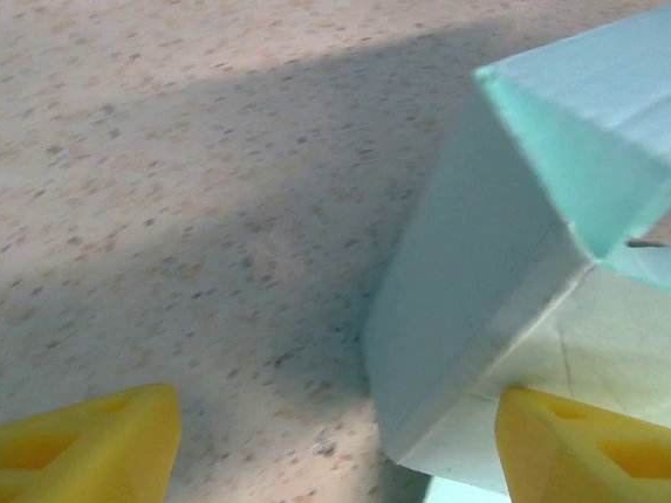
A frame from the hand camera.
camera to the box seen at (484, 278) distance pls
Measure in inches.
3.5 in
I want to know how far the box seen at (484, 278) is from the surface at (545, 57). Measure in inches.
1.9 in
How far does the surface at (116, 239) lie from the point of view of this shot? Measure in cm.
16.3 cm
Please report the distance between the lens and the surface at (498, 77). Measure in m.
0.086 m
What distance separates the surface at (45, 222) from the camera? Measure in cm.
15.8 cm
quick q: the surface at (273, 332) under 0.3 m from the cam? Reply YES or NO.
YES
